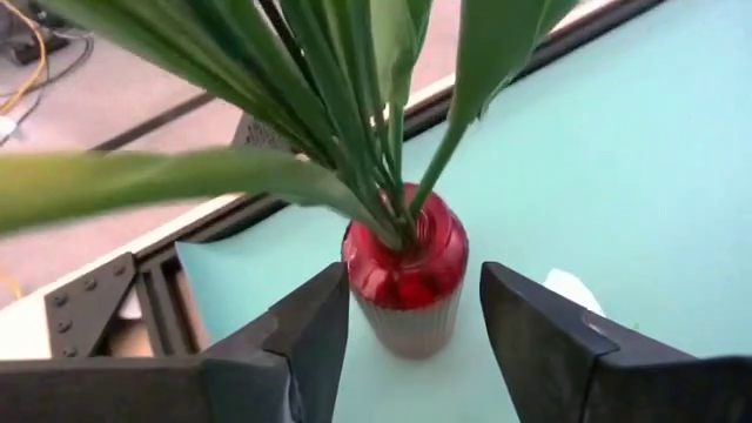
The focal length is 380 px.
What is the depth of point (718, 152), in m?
0.279
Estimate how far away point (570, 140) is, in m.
0.298
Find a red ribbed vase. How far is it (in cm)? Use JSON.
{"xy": [404, 276], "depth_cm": 13.0}
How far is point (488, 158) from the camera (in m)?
0.295
